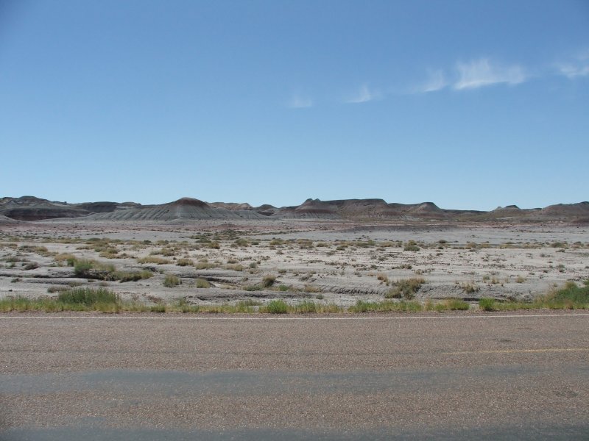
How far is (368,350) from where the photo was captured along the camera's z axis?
766cm

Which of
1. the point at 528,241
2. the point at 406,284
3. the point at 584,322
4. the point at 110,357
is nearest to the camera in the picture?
the point at 110,357

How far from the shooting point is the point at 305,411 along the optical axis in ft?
17.8

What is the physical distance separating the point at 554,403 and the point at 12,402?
5723 millimetres

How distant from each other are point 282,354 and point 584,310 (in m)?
7.63

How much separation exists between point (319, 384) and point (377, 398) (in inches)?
29.1

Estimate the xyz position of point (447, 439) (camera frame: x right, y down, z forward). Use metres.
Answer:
(1.38, 1.99, 4.83)

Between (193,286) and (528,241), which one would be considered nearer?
(193,286)

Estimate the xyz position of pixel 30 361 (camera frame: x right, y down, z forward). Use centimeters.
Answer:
(-343, 184, 692)

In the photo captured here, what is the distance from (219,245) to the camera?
176 ft

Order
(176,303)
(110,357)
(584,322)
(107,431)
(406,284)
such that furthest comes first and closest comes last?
(406,284)
(176,303)
(584,322)
(110,357)
(107,431)

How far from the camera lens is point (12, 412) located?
17.4 ft

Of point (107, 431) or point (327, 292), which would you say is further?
point (327, 292)

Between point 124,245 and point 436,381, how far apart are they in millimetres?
48426

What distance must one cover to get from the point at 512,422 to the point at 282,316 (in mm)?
5773

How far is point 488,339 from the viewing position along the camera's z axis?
8.38 metres

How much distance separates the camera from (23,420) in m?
5.16

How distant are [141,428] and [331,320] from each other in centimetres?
542

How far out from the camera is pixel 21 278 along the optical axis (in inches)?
881

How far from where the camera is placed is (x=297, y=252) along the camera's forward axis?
41344mm

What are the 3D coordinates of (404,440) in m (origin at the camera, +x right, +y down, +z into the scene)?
(0.99, 1.99, 4.81)

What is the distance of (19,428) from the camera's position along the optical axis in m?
4.98

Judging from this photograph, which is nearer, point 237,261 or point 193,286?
point 193,286
